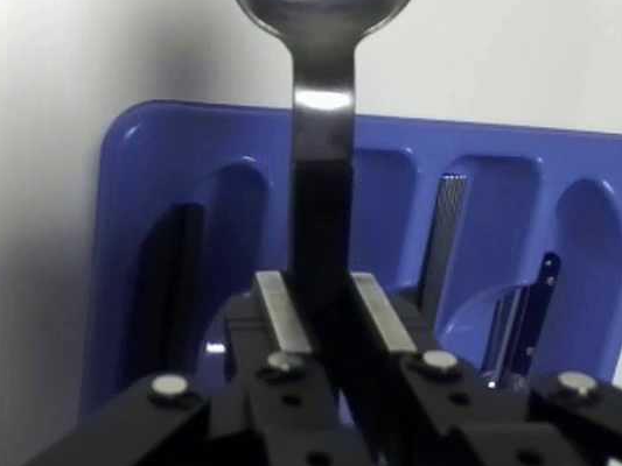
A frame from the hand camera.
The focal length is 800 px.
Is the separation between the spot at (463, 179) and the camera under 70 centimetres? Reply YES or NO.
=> YES.
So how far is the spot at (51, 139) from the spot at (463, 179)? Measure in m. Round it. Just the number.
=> 0.20
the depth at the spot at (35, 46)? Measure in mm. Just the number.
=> 294
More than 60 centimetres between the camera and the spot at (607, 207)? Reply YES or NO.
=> NO.
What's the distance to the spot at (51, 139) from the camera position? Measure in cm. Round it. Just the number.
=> 31
